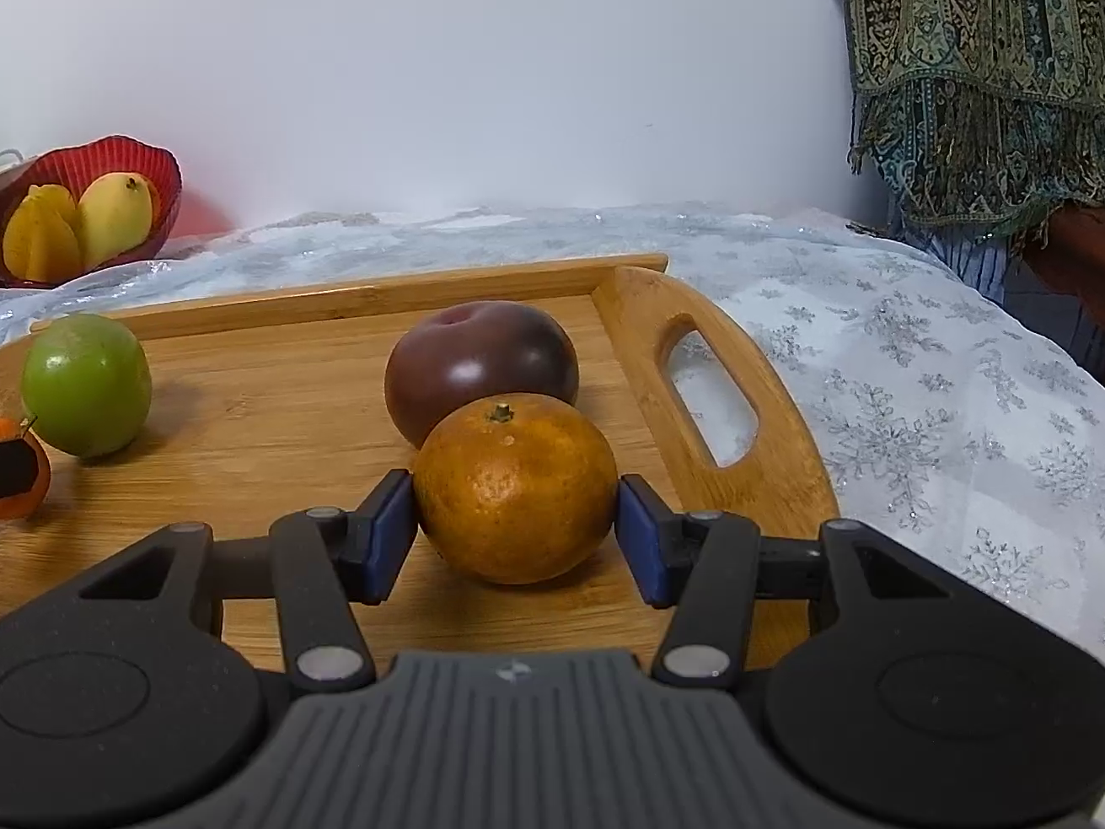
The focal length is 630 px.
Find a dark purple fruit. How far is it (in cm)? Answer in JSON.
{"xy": [464, 354], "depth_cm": 19.6}
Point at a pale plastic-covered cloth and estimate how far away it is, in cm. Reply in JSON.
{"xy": [961, 434], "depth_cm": 21.4}
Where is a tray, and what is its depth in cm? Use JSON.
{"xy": [268, 419], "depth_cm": 24.4}
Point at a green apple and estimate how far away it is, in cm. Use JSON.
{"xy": [85, 374], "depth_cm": 19.6}
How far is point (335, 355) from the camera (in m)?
0.288
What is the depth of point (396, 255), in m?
0.454
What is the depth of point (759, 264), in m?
0.397
